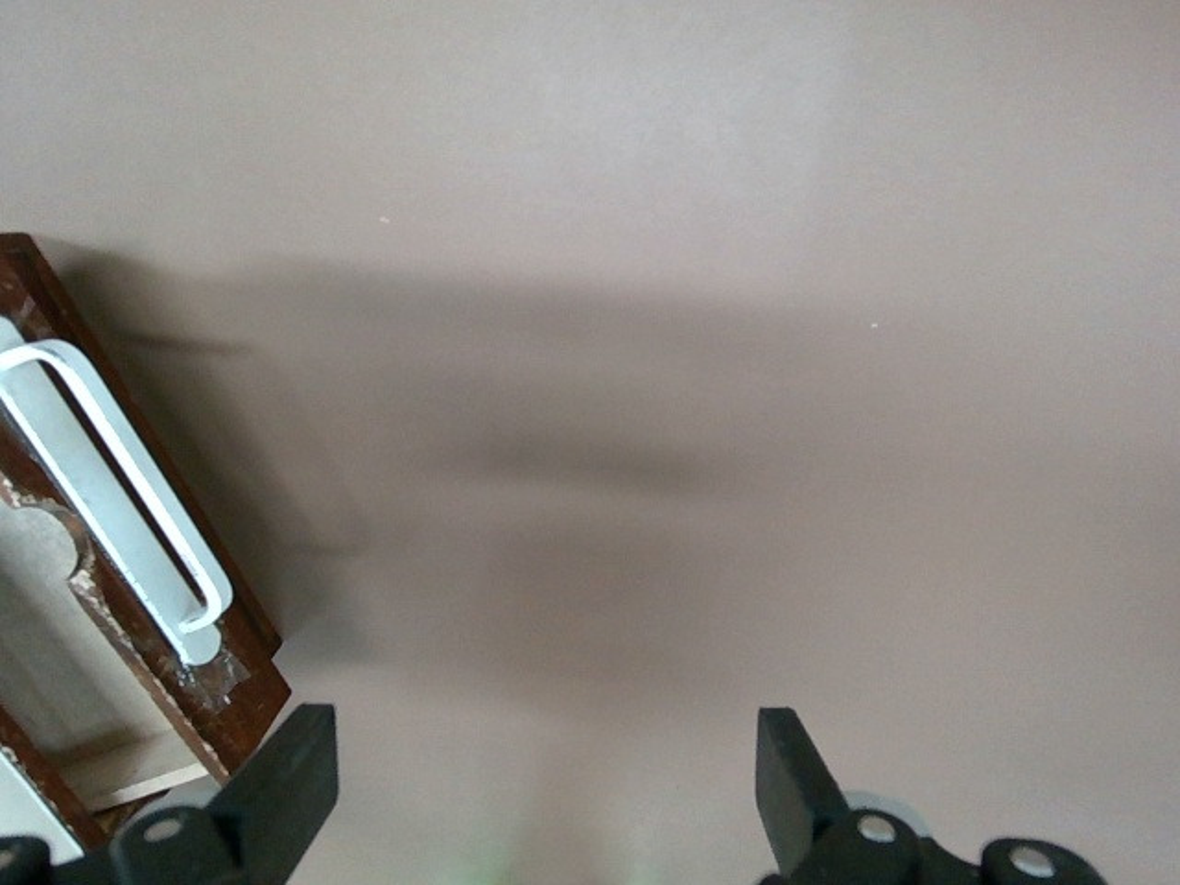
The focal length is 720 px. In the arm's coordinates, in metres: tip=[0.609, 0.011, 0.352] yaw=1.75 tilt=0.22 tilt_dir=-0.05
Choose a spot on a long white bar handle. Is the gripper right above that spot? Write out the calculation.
Long white bar handle: at (109, 485)
Going straight down, the gripper lands at: (599, 336)
Error right in the image ~ -0.265 m
Error up in the image ~ -0.051 m
Image right, in the arm's axes = (cos(yaw), sin(yaw)) = (cos(1.75), sin(1.75)) = (-0.178, 0.984)
Image up, in the arm's axes = (-sin(yaw), cos(yaw)) = (-0.984, -0.178)
Move = error right * image right + error up * image up = -0.265 * (-0.178, 0.984) + (-0.051) * (-0.984, -0.178) = (0.097, -0.252) m
Target = tip + move = (0.609, 0.011) + (0.097, -0.252) = (0.706, -0.241) m
Length of the move = sqrt(0.097**2 + (-0.252)**2) = 0.270 m
Lined up (within 0.02 m)? 0.270 >= 0.02, so no
